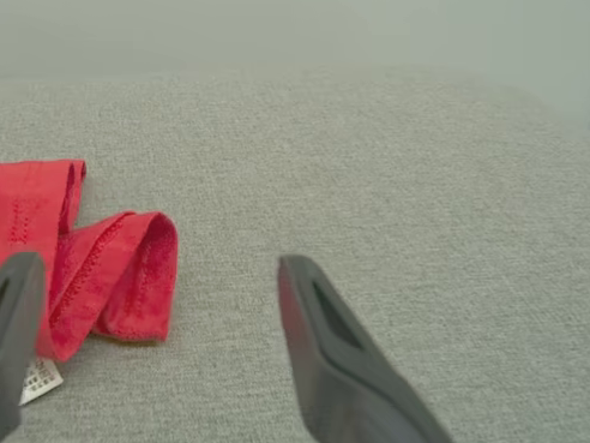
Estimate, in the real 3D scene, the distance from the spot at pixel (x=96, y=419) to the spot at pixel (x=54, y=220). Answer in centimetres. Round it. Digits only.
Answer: 7
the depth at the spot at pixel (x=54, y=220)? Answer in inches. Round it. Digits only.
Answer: 8
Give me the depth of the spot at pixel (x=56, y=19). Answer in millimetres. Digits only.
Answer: 663
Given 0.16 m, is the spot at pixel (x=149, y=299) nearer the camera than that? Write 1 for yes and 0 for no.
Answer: 0
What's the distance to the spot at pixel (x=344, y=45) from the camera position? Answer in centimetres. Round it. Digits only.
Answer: 82
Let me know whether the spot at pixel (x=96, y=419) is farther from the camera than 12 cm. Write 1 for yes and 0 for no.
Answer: 1
